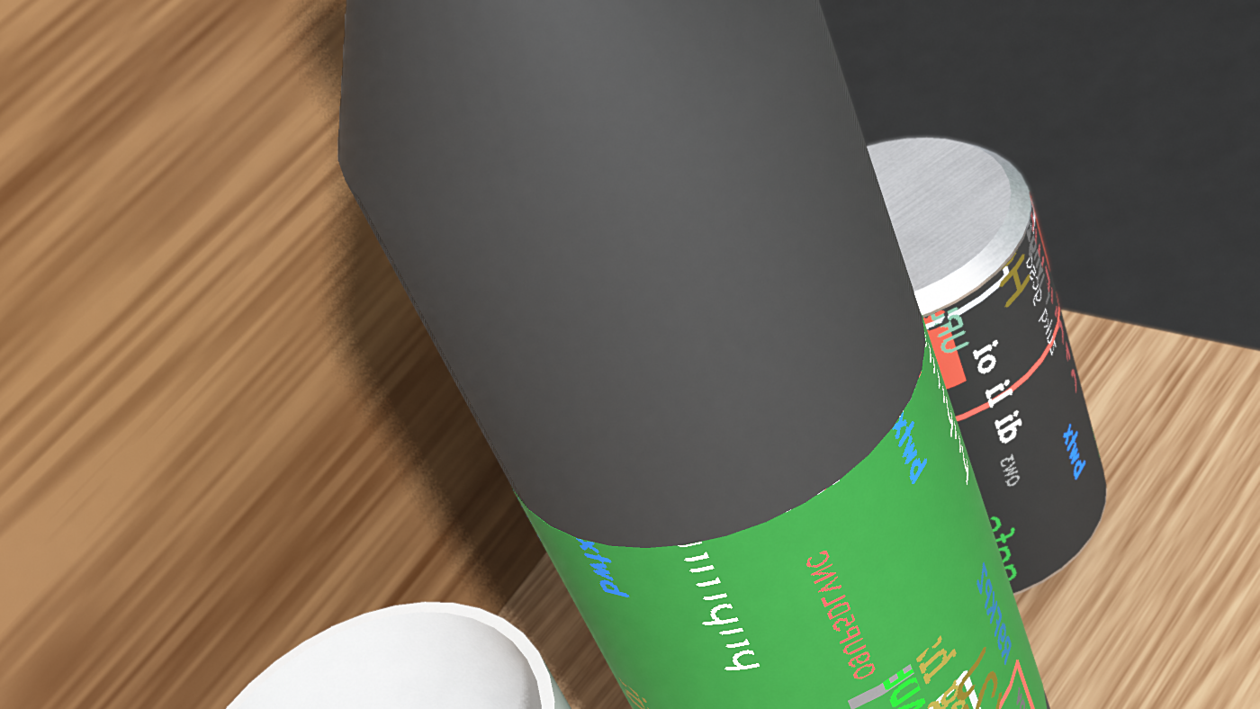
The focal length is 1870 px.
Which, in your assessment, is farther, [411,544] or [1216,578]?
[411,544]

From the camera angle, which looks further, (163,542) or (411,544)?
(411,544)

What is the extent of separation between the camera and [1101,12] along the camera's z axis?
237.1cm

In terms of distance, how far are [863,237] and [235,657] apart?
0.242 metres

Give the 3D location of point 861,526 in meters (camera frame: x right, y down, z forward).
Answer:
(0.043, 0.032, 0.345)

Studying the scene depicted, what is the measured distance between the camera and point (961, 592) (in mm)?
374

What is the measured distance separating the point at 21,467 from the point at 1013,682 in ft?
0.754

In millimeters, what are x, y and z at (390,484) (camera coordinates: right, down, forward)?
(-68, 37, 526)

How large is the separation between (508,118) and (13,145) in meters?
0.176

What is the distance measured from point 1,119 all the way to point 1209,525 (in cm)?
32.3

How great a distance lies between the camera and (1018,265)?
450 mm

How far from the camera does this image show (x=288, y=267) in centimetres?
48.5

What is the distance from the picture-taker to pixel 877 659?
0.364 meters

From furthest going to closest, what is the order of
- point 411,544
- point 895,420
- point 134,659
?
point 411,544 > point 134,659 > point 895,420

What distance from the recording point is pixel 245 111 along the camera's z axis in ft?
1.531

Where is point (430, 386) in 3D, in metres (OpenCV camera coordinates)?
(-0.057, 0.009, 0.533)

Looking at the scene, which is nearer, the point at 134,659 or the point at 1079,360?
the point at 134,659

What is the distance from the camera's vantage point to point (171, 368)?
18.16 inches

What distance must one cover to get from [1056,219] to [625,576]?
1.819m

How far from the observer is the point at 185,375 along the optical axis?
465 millimetres

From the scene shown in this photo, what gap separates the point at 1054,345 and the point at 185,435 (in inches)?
8.65

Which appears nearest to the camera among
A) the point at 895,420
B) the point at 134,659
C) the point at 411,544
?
the point at 895,420

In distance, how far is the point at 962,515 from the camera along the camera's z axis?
371 mm
